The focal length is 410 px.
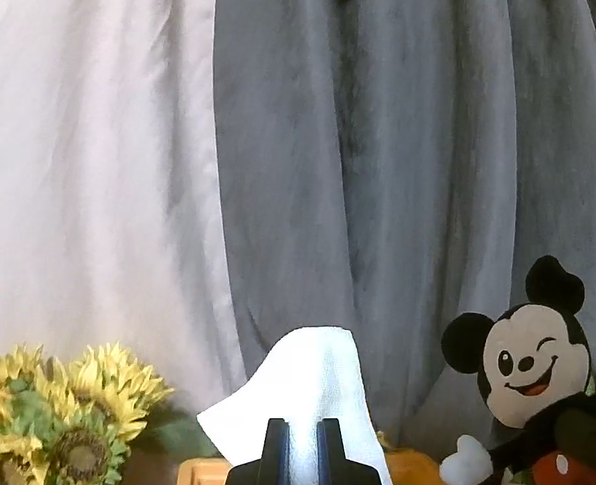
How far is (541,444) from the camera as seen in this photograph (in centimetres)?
14.4

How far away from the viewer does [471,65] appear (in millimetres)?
426

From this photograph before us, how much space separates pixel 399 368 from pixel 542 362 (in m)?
0.325

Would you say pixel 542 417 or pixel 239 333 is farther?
pixel 239 333

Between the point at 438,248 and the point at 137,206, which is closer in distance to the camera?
the point at 137,206

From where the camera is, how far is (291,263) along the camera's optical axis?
43.4cm

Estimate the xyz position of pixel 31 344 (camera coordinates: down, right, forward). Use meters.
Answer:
(0.102, -0.311, 0.389)

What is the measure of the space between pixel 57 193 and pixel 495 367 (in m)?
0.460

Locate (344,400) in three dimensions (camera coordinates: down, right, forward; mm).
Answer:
(53, 16, 131)

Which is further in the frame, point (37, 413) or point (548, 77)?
point (548, 77)

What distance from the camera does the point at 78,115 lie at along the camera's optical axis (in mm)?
424

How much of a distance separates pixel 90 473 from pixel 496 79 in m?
0.548

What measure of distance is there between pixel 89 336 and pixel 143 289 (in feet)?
0.325

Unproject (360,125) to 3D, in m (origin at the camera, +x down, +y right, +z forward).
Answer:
(-0.131, 0.068, 0.437)

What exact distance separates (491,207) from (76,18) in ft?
1.799

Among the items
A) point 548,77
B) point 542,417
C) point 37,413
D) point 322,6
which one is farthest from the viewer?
point 548,77

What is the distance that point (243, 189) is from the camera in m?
0.480

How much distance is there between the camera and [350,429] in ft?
0.403

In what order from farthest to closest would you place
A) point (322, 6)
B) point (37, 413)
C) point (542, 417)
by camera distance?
point (322, 6) > point (37, 413) > point (542, 417)

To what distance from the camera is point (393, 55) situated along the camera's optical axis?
42.2 centimetres

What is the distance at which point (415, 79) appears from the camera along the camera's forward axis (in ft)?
1.506

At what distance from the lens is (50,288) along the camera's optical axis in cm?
40.8

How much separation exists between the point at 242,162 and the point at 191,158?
0.220 feet
